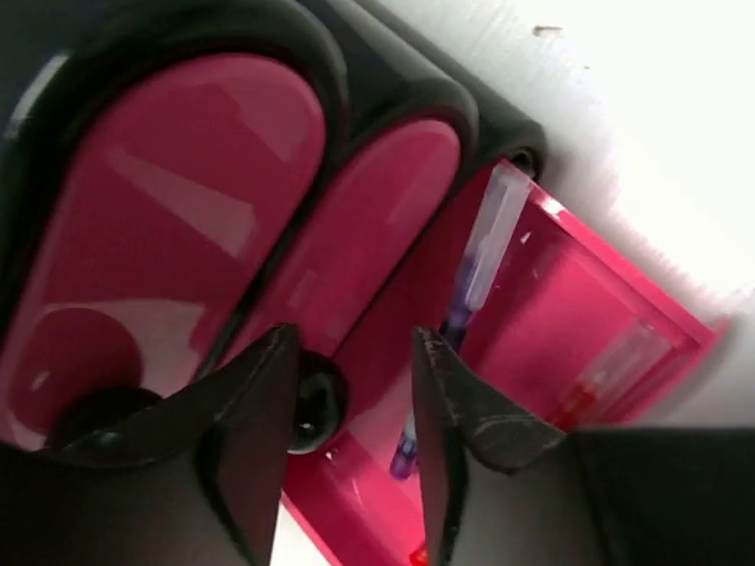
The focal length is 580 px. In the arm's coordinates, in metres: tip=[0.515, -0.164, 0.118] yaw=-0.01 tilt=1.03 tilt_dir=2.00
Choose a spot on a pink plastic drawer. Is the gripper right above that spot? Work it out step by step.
Pink plastic drawer: pixel (571, 315)
Going straight down, the gripper lands at: (491, 318)
Offset right in the image ~ 0.029 m
Offset up in the image ~ 0.001 m
Image right, in the arm's axes = (cos(yaw), sin(yaw)) = (cos(-0.01), sin(-0.01)) = (1.000, -0.010)
Image up, in the arm's axes = (-sin(yaw), cos(yaw)) = (0.010, 1.000)
Move = offset right * image right + offset up * image up = 0.029 * (1.000, -0.010) + 0.001 * (0.010, 1.000) = (0.029, 0.001) m
Goal = tip + move = (0.515, -0.164) + (0.029, 0.001) = (0.544, -0.163) m
Distance to move = sqrt(0.029**2 + 0.001**2) = 0.029 m
Lined up (within 0.02 m)? 0.029 >= 0.02, so no
